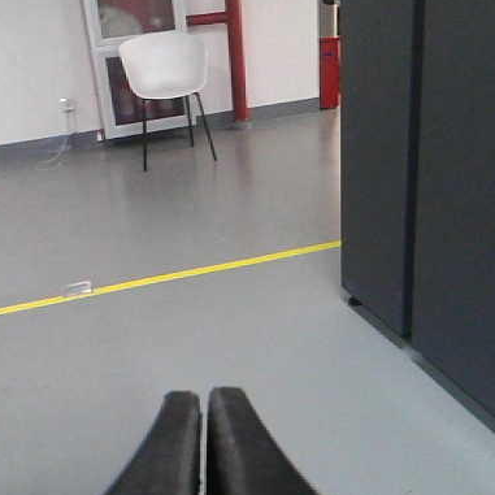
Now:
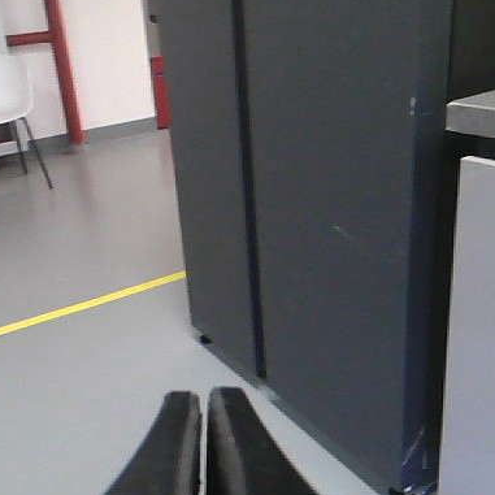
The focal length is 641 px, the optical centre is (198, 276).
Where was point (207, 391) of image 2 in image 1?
[352, 346]
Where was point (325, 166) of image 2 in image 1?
[491, 135]
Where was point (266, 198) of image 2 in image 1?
[430, 165]
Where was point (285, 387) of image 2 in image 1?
[428, 348]
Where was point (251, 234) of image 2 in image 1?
[411, 200]
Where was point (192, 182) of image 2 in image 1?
[358, 151]
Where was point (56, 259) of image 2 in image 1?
[218, 222]
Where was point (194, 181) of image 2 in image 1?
[359, 149]
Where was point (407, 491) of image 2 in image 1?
out of view
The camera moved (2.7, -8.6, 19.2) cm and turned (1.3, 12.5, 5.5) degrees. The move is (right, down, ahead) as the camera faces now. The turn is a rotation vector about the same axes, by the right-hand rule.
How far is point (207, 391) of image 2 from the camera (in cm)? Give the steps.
Match in image 1: (352, 346)
Lens distortion: small
Corrected for the turn = (352, 346) rotated by (-1.3, -12.5, -5.5) degrees = (216, 350)
Disparity in y = 350 - 391 = -41 px
Pixels from centre = 350 - 276 = 74 px
Depth = (focal length * move down - pixels from centre * move ahead) / disparity = (641 * (-8.6) - 74 * 19.2) / (-41) = (-5512.6 - 1420.8) / (-41) = -6933.4 / (-41) = 169.1 cm
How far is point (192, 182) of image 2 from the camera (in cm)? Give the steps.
Match in image 1: (358, 151)
Lens distortion: small
Corrected for the turn = (358, 151) rotated by (-1.3, -12.5, -5.5) degrees = (203, 162)
Disparity in y = 162 - 182 = -20 px
Pixels from centre = 162 - 276 = -114 px
Depth = (focal length * move down - pixels from centre * move ahead) / disparity = (641 * (-8.6) - (-114) * 19.2) / (-20) = (-5512.6 - (-2188.8)) / (-20) = -3323.8 / (-20) = 166.2 cm
